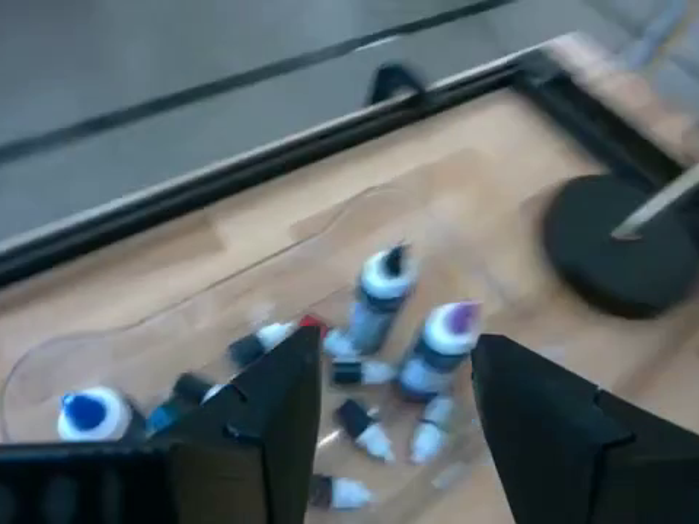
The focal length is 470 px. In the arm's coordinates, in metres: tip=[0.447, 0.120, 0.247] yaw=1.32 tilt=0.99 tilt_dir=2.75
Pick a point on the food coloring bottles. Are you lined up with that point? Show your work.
Food coloring bottles: at (385, 291)
Spot straight below the gripper: (301, 507)
Error right in the picture: about 0.032 m
Error up in the picture: about 0.102 m
Picture right, in the arm's axes = (cos(yaw), sin(yaw)) = (cos(1.32), sin(1.32)) = (0.248, 0.969)
Picture up, in the arm's axes = (-sin(yaw), cos(yaw)) = (-0.969, 0.248)
Move = error right * picture right + error up * picture up = 0.032 * (0.248, 0.969) + 0.102 * (-0.969, 0.248) = (-0.091, 0.056) m
Target = tip + move = (0.447, 0.120) + (-0.091, 0.056) = (0.356, 0.176) m
Distance to move = sqrt((-0.091)^2 + 0.056^2) = 0.107 m
Lined up (within 0.02 m)? 0.107 >= 0.02, so no
